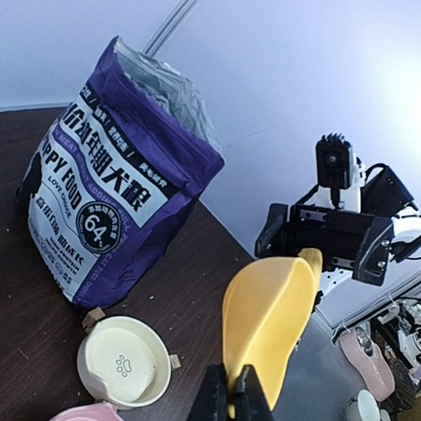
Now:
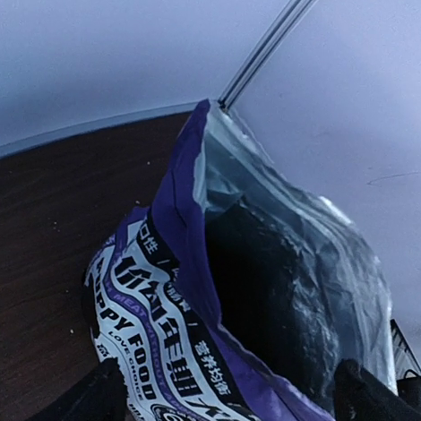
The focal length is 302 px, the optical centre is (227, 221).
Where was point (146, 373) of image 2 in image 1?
[75, 187]
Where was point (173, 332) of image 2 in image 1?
[95, 141]
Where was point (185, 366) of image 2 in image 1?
[103, 149]
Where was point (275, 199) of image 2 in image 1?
[146, 72]
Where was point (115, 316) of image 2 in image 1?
[56, 157]
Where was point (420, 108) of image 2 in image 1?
[259, 84]
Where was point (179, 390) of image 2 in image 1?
[98, 171]
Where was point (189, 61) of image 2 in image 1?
[90, 64]
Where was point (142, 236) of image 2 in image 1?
[83, 91]
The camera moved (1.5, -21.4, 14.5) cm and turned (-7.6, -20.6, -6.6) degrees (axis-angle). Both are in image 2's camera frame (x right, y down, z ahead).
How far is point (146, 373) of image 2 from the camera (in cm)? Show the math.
Match in image 1: (75, 187)
Lens distortion: too large to triangulate
Depth ≈ 20.7 cm
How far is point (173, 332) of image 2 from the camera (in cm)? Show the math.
Match in image 1: (95, 141)
Lens distortion: too large to triangulate
Depth ≈ 18.2 cm
